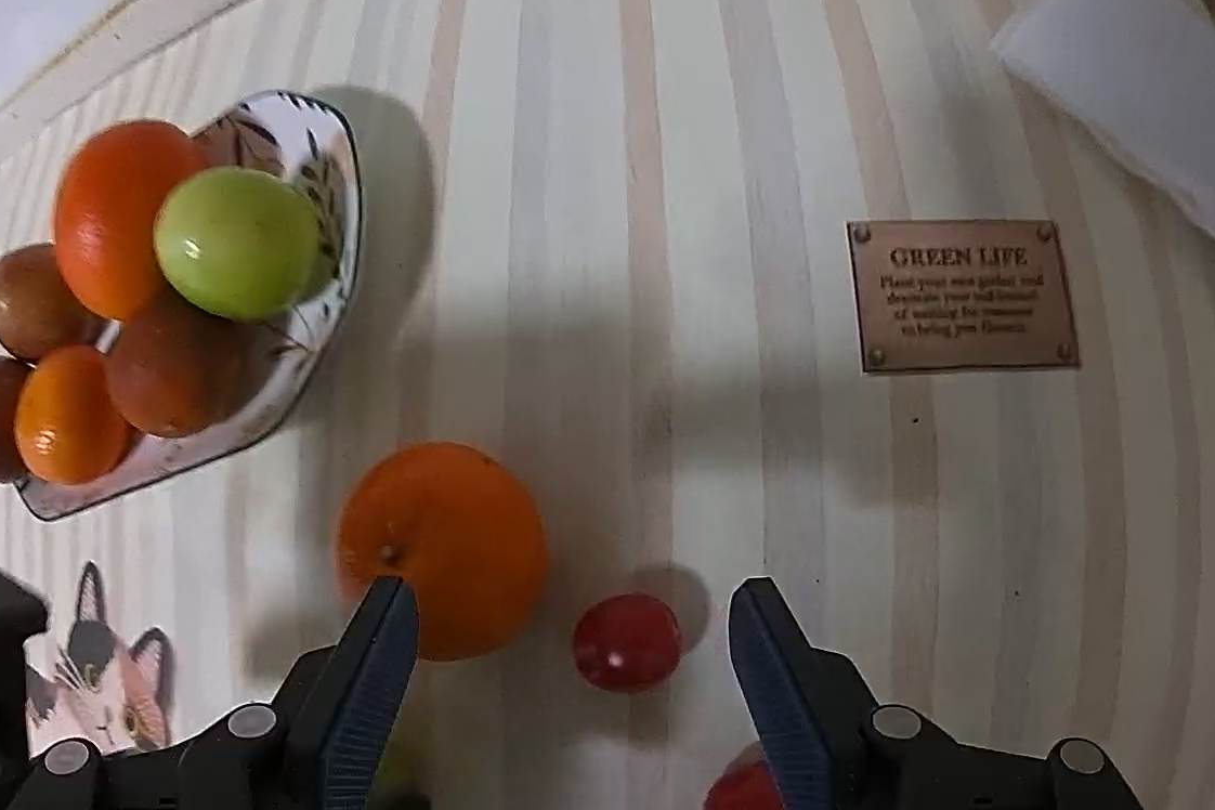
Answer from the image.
If the small red fruit seen at (627, 643) slid steadily leftward across the picture while the green fruit seen at (236, 238) stayed put, would their side-to-side gap shrink at first?
Answer: yes
If the image were mistakenly rotated 180 degrees, which side of centre would the brown fruit seen at (175, 365) land on, right or left?
Answer: right
If the small red fruit seen at (627, 643) had been mistakenly moved to exactly where the green fruit seen at (236, 238) is, which way would it need to go back in the image, left or right?
Answer: right
To drag a cursor across this photo from the brown fruit seen at (175, 365) to the orange seen at (441, 517), which way would you move the mouse, left or right?
Answer: right
Sweeping upward from the bottom border of the picture, would the small red fruit seen at (627, 643) be reached after the brown fruit seen at (175, 365)?
Answer: no
If the length of the small red fruit seen at (627, 643) is found by multiplying the length of the green fruit seen at (236, 238) by some factor, would a factor bigger than 1 be wrong?
Answer: yes
